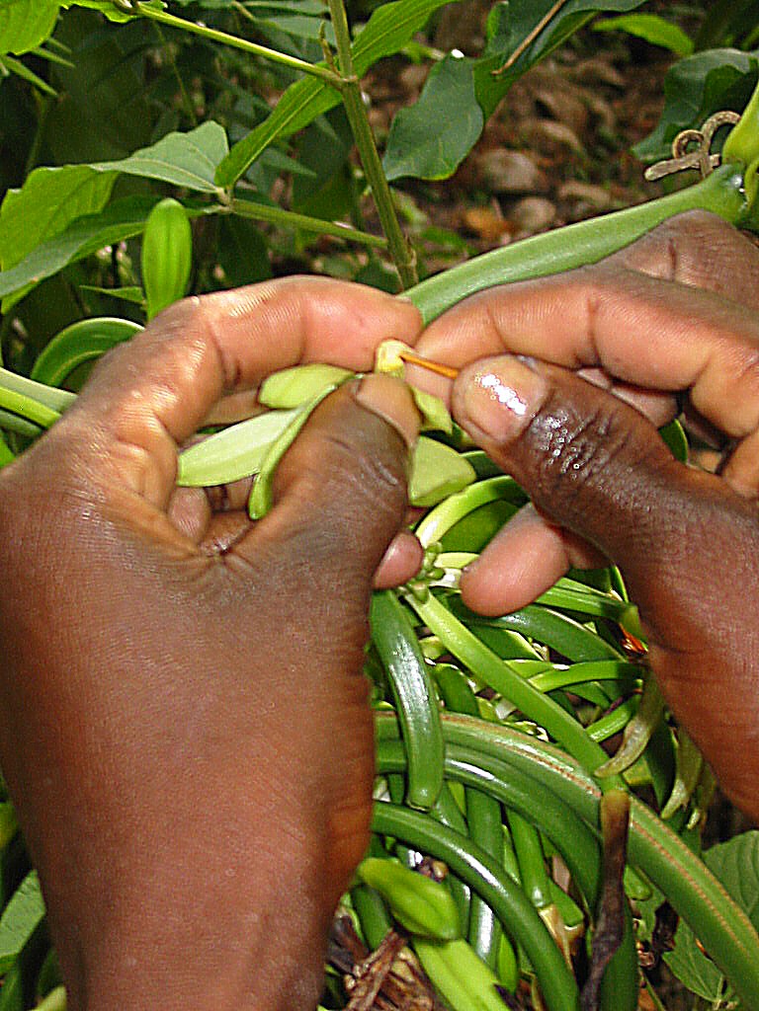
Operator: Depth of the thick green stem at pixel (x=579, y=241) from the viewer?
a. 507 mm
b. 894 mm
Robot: a
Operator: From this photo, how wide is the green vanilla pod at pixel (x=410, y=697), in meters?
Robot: 0.012 m
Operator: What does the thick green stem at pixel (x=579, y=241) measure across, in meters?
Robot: 0.012 m
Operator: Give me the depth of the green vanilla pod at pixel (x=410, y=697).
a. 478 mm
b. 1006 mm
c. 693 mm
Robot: a
